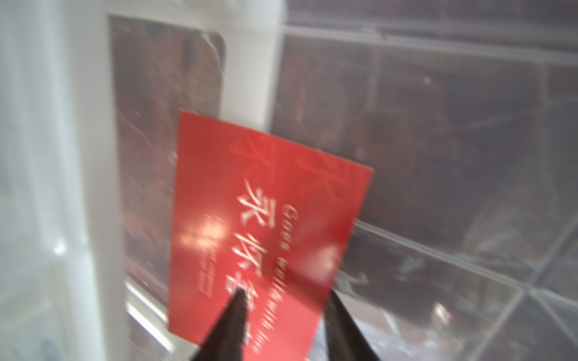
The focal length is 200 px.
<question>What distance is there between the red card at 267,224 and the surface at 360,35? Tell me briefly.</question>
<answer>About 8.3 cm.</answer>
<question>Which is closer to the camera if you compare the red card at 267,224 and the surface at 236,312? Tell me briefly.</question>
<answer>Closer: the surface at 236,312</answer>
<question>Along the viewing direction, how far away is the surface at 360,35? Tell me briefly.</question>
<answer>Estimated at 7.6 cm.</answer>
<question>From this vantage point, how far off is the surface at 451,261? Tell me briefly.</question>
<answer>7.9 cm, roughly.</answer>
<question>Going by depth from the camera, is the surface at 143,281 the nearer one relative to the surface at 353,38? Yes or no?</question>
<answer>No</answer>
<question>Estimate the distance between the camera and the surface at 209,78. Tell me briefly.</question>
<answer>That's 10.6 cm.</answer>
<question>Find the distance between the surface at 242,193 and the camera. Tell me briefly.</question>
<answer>Its depth is about 10.0 cm.</answer>
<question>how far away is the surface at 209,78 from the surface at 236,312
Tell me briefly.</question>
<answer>Looks like 10.3 cm.</answer>
